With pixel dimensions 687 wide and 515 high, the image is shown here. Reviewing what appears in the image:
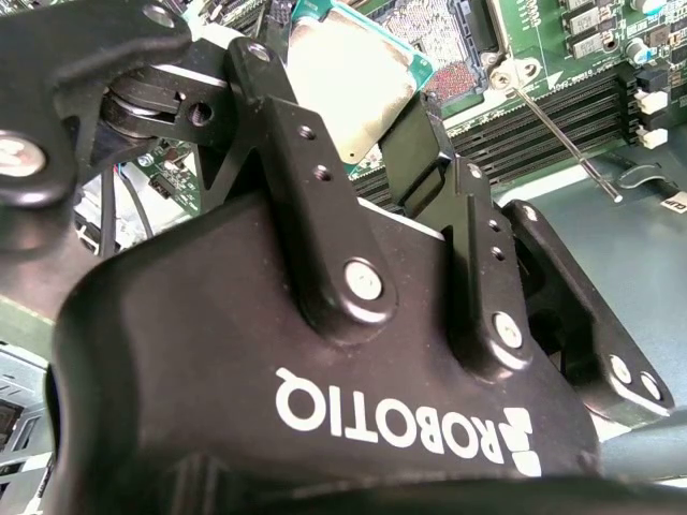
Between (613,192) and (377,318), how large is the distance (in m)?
0.108

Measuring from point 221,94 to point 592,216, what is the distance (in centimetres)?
18.0

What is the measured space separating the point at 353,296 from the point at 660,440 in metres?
0.139

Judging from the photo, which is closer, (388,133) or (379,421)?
(379,421)

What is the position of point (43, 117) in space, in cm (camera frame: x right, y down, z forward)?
(-4.9, -2.3, 6.9)

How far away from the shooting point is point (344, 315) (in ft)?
0.215

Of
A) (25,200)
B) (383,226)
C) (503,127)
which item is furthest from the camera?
(503,127)

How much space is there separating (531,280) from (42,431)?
0.889ft

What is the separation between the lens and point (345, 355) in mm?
69

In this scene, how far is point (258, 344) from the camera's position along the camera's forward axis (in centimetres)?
6.3

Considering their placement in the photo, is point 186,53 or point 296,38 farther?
point 296,38

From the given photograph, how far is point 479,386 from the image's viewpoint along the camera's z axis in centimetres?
8.0

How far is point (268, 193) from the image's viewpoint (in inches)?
3.39

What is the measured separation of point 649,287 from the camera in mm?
171

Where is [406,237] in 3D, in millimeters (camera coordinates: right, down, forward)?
(15, -4, 98)

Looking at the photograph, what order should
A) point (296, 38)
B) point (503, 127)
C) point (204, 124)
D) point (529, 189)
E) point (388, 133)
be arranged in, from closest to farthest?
point (204, 124) → point (296, 38) → point (388, 133) → point (503, 127) → point (529, 189)

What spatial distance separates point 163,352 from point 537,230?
0.108 metres

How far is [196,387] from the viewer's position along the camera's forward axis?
54mm

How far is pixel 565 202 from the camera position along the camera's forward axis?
21.7cm

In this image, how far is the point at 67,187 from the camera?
0.065 meters

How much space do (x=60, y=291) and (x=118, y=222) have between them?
0.746ft

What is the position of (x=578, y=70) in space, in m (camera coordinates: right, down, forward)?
(0.103, -0.081, 0.183)

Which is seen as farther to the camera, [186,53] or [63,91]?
[186,53]
